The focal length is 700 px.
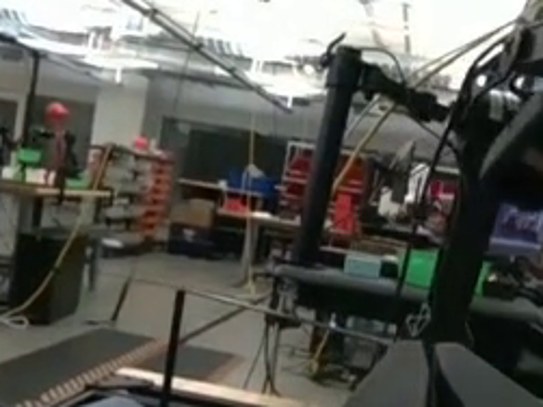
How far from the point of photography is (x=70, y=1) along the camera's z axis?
5.293 m

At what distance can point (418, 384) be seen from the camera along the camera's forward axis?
0.084m

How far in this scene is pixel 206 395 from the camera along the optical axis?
944 millimetres

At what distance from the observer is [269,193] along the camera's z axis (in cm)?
539.3

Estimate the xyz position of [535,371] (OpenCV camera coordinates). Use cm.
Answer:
(52.2, 33.1, 131.3)

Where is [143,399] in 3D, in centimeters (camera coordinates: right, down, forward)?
(-16.1, 25.2, 91.4)

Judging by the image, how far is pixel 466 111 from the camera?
2.057 feet

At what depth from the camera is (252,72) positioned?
5.290m

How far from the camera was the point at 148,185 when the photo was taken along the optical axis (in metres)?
5.431

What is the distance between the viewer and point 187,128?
5.406 m

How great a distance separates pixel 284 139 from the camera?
17.607ft
